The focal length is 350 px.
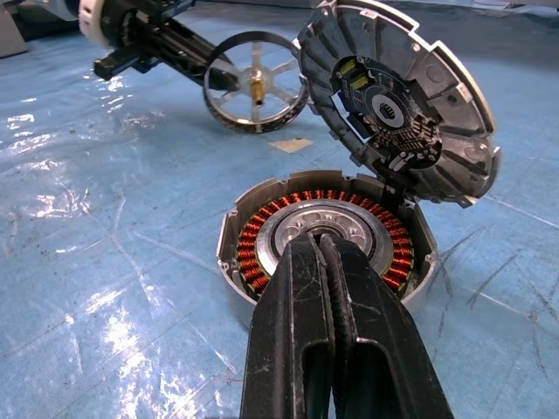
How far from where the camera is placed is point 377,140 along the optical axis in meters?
0.156

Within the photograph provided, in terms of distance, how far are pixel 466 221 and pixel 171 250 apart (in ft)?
0.558

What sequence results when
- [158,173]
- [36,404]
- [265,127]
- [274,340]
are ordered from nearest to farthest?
[274,340], [36,404], [158,173], [265,127]

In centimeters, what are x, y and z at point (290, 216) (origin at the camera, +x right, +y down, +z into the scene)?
(0.7, 0.3, 16.6)

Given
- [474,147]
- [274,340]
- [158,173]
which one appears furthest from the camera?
[158,173]

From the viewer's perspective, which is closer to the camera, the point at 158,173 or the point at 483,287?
the point at 483,287

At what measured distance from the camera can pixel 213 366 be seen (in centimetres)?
14.4

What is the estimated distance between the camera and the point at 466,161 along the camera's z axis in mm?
113

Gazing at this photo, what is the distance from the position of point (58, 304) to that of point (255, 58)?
8.76 inches

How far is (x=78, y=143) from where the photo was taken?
31.3cm

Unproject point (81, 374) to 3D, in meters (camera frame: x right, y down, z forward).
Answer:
(-0.083, 0.069, 0.146)

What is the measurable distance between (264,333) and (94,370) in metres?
0.121

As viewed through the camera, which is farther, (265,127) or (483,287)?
(265,127)

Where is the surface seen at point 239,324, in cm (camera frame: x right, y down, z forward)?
(-1.7, 5.2, 15.8)

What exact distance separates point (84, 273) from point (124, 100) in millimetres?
269

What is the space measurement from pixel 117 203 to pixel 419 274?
0.194 meters

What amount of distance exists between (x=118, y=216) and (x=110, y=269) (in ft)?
0.153

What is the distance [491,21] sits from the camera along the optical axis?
1.788ft

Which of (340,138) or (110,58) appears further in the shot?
(110,58)

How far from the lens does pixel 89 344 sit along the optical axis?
0.512 ft

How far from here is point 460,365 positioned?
13.4 cm

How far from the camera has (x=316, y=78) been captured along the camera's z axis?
0.481 ft

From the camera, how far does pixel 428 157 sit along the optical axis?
0.439 ft
